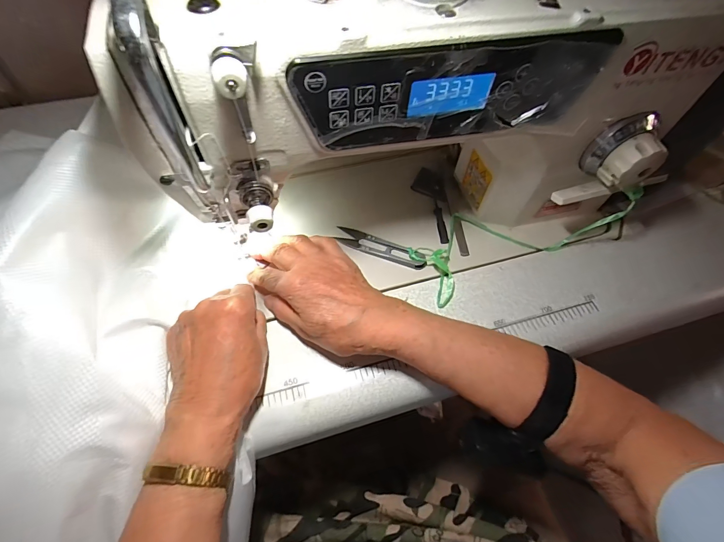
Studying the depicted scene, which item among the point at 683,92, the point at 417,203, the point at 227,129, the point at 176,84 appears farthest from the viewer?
the point at 417,203

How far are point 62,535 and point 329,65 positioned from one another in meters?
0.32

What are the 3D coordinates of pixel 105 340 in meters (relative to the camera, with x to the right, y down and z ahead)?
(-0.185, 0.051, 0.260)

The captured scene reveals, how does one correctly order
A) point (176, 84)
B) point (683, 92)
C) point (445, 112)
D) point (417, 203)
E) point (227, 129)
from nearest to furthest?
point (176, 84) < point (227, 129) < point (445, 112) < point (683, 92) < point (417, 203)

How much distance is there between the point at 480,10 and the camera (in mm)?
209

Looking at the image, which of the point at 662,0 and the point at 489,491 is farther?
the point at 489,491

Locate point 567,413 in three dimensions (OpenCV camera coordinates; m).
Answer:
(0.152, 0.105, 0.265)

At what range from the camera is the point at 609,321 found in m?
0.34

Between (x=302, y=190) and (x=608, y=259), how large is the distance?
332 millimetres

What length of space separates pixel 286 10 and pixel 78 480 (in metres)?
0.30

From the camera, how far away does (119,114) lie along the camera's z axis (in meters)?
0.19

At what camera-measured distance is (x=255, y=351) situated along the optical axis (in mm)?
275

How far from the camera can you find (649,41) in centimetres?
23.2

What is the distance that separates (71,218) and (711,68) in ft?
1.57

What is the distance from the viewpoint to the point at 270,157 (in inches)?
9.56

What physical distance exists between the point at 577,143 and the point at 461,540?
39.7 cm

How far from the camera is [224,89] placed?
0.17 meters

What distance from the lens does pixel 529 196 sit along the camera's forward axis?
1.165 feet

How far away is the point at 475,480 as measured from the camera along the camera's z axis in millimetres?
442

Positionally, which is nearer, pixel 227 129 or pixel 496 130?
pixel 227 129

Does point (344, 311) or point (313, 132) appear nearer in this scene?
point (313, 132)

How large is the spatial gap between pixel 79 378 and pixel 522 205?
0.39 m

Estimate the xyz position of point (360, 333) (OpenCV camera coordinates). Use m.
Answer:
(-0.001, 0.049, 0.285)
